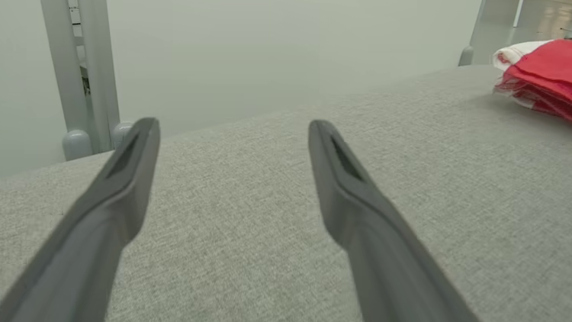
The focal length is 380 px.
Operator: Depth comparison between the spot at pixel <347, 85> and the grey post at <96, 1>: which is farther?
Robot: spot at pixel <347, 85>
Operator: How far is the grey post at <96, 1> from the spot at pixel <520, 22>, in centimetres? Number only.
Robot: 316.6
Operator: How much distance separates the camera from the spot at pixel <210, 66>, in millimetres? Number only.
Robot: 582
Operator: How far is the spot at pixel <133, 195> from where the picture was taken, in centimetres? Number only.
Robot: 7.9
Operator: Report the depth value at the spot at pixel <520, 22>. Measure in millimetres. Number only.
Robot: 2825
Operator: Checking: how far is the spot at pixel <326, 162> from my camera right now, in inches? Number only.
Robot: 3.6
